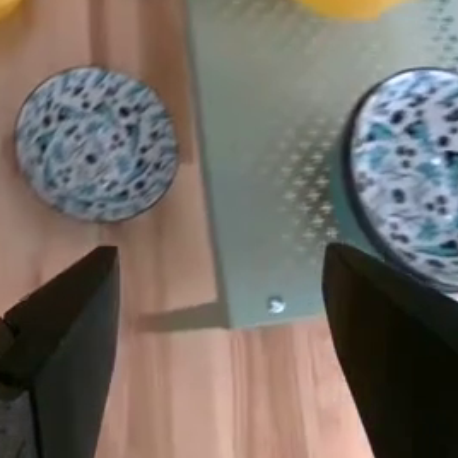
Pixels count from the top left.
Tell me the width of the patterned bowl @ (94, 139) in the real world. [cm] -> 11.9
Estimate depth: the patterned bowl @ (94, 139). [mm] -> 450
